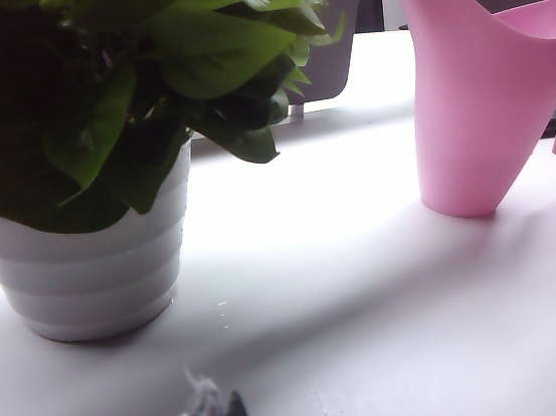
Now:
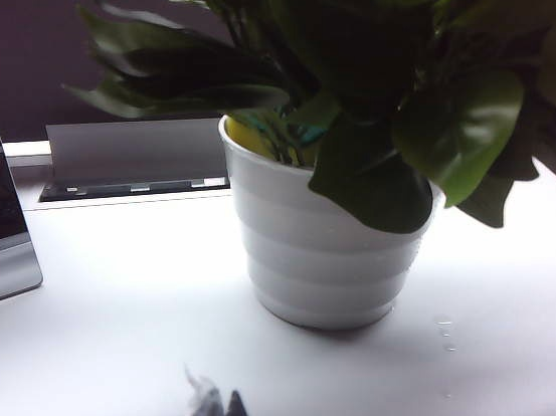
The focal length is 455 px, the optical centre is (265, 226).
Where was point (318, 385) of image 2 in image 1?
[90, 398]
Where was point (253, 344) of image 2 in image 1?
[20, 374]
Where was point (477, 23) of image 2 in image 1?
[87, 22]
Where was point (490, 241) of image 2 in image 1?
[267, 218]
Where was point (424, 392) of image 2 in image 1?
[197, 374]
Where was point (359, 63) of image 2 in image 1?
out of view
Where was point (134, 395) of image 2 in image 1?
out of view
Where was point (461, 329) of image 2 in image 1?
[236, 304]
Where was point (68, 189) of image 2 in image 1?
out of view
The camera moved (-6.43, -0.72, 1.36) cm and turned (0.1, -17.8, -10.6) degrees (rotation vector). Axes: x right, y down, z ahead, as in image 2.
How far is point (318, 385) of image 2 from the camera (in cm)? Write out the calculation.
In image 1: (90, 398)
Lens distortion: small
Without the rotation = (90, 398) rotated by (-0.1, 17.8, 10.6) degrees = (213, 366)
Shift in x = 213 - 318 = -105 px
Pixels from centre = 213 - 265 = -52 px
Depth = (focal length × move right - pixels from centre × move ahead) / shift = (455 × (-6.43) - (-52) × 1.36) / (-105) = (-2925.65 - (-70.72)) / (-105) = -2854.93 / (-105) = 27.2 cm
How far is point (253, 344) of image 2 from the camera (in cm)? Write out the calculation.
In image 1: (20, 374)
Lens distortion: small
Without the rotation = (20, 374) rotated by (-0.1, 17.8, 10.6) degrees = (160, 328)
Shift in x = 160 - 253 = -93 px
Pixels from centre = 160 - 265 = -105 px
Depth = (focal length × move right - pixels from centre × move ahead) / shift = (455 × (-6.43) - (-105) × 1.36) / (-93) = (-2925.65 - (-142.8)) / (-93) = -2782.85 / (-93) = 29.9 cm
